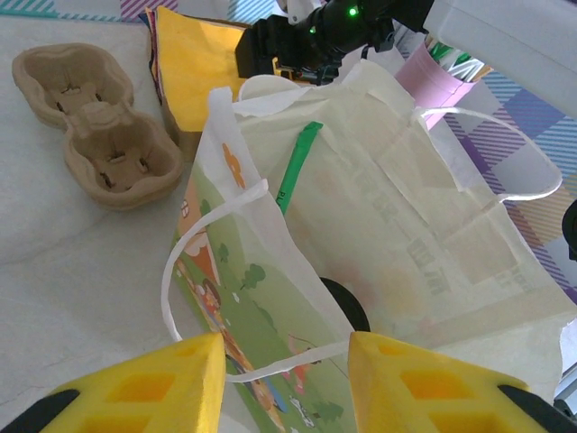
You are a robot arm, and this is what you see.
<question>What's the range from the camera to the bag at pixel [244, 262]?</question>
<answer>About 22.1 cm.</answer>
<question>What's the range from the camera to the green stick at pixel [293, 166]?</question>
<answer>About 30.1 cm.</answer>
<question>What's the range from the camera to the carrier at pixel [95, 126]?</question>
<answer>About 36.9 cm.</answer>
<question>What's the range from the camera to the yellow napkins at pixel [203, 63]?</question>
<answer>About 49.2 cm.</answer>
